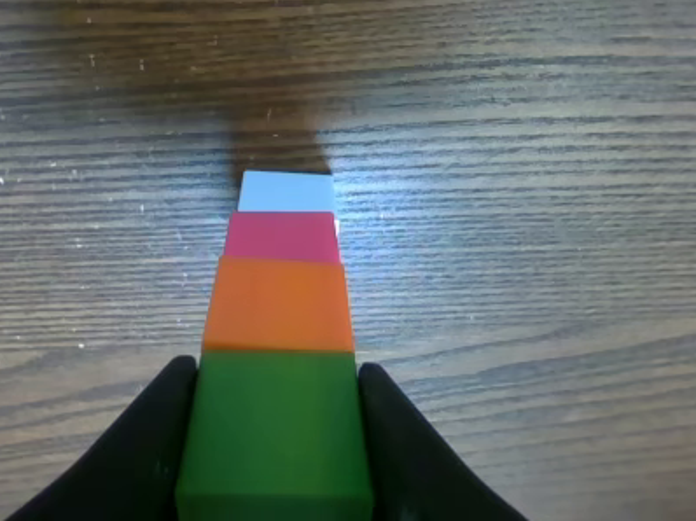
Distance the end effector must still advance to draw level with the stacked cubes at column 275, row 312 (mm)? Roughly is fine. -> 8 millimeters.
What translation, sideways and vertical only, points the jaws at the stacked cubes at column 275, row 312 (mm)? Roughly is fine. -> Right by 0 millimeters, up by 11 millimeters.
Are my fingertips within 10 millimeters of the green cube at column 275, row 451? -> No.
